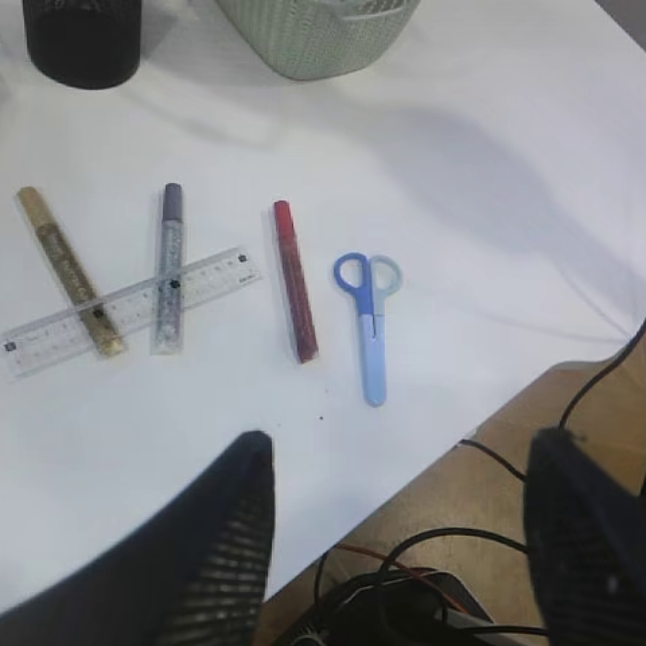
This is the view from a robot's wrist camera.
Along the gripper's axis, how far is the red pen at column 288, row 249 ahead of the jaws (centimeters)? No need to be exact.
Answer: 36 centimeters
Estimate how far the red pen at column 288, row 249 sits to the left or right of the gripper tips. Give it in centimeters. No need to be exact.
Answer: Left 8 centimeters
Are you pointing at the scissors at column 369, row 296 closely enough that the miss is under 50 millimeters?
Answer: No
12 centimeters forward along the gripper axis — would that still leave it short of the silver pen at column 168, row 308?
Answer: Yes
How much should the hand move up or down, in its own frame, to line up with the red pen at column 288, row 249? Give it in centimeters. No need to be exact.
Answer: Down 6 centimeters
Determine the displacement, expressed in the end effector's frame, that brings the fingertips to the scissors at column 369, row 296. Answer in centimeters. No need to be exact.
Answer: Left 2 centimeters, down 10 centimeters, forward 36 centimeters
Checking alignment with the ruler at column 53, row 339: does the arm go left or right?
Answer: Left
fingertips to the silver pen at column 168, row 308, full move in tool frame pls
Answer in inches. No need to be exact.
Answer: Left 6 inches, down 3 inches, forward 12 inches
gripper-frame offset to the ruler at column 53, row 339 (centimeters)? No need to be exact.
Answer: Left 21 centimeters, down 9 centimeters, forward 26 centimeters
